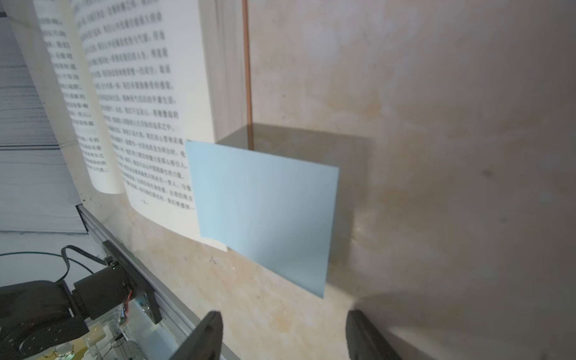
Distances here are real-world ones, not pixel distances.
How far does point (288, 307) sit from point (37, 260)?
2.184ft

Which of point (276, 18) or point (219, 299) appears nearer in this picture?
point (276, 18)

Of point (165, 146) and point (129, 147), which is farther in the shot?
point (129, 147)

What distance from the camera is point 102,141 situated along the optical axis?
159 millimetres

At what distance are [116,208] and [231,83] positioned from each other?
1.025ft

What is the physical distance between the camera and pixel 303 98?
0.241 feet

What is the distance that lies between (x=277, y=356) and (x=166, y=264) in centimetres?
15.9

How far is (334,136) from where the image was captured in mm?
71

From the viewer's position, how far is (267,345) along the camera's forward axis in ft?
0.470

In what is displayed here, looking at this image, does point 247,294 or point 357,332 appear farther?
point 247,294

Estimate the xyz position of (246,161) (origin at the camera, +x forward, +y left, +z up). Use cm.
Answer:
(8.0, 1.6, 0.6)

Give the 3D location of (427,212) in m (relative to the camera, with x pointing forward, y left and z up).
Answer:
(0.061, -0.040, -0.009)

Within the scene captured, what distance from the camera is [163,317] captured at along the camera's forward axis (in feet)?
0.983

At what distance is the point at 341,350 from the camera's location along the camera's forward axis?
99 millimetres

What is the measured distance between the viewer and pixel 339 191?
0.250ft

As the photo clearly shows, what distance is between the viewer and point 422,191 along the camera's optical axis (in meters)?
0.061

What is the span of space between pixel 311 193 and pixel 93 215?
0.559 m

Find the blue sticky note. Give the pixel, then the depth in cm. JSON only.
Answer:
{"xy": [263, 215], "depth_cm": 8.4}
